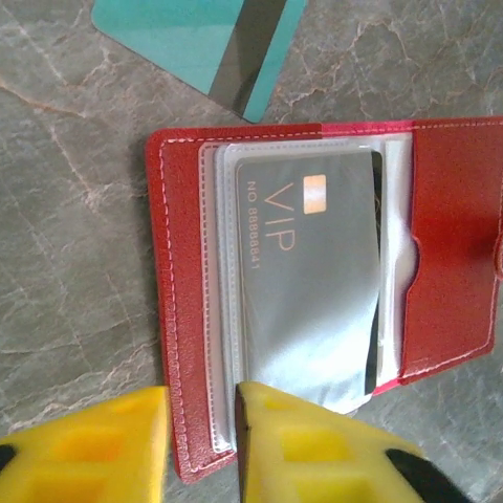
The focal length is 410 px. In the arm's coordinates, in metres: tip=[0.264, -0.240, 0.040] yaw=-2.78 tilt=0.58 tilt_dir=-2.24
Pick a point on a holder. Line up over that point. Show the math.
Holder: at (457, 241)
Going straight down, the gripper lands at: (154, 361)
Error right in the image ~ 0.128 m
Error up in the image ~ 0.025 m
Image right, in the arm's axes = (cos(yaw), sin(yaw)) = (cos(-2.78), sin(-2.78)) = (-0.935, -0.354)
Image up, in the arm's axes = (-sin(yaw), cos(yaw)) = (0.354, -0.935)
Move = error right * image right + error up * image up = 0.128 * (-0.935, -0.354) + 0.025 * (0.354, -0.935) = (-0.111, -0.069) m
Goal = tip + move = (0.264, -0.240) + (-0.111, -0.069) = (0.153, -0.309) m
Distance to move = sqrt((-0.111)**2 + (-0.069)**2) = 0.131 m
Lined up already (within 0.02 m)? 0.131 >= 0.02, so no
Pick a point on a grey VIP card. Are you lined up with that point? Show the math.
Grey VIP card: at (310, 284)
Going straight down, the gripper lands at: (154, 361)
Error right in the image ~ 0.047 m
Error up in the image ~ 0.019 m
Image right, in the arm's axes = (cos(yaw), sin(yaw)) = (cos(-2.78), sin(-2.78)) = (-0.935, -0.354)
Image up, in the arm's axes = (-sin(yaw), cos(yaw)) = (0.354, -0.935)
Move = error right * image right + error up * image up = 0.047 * (-0.935, -0.354) + 0.019 * (0.354, -0.935) = (-0.037, -0.034) m
Goal = tip + move = (0.264, -0.240) + (-0.037, -0.034) = (0.227, -0.274) m
Distance to move = sqrt((-0.037)**2 + (-0.034)**2) = 0.050 m
Lined up (within 0.02 m)? 0.050 >= 0.02, so no
